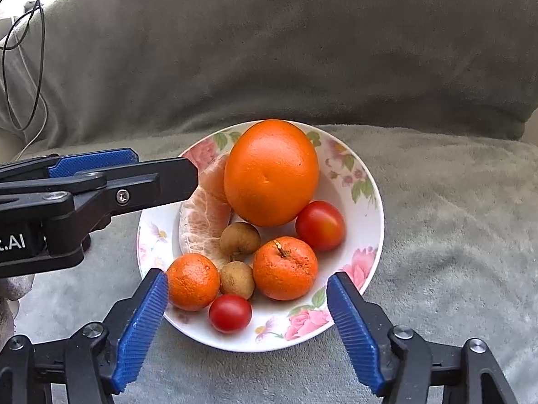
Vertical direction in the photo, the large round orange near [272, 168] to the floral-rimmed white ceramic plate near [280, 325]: down.
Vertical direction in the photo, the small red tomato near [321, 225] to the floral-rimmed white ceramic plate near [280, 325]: down.
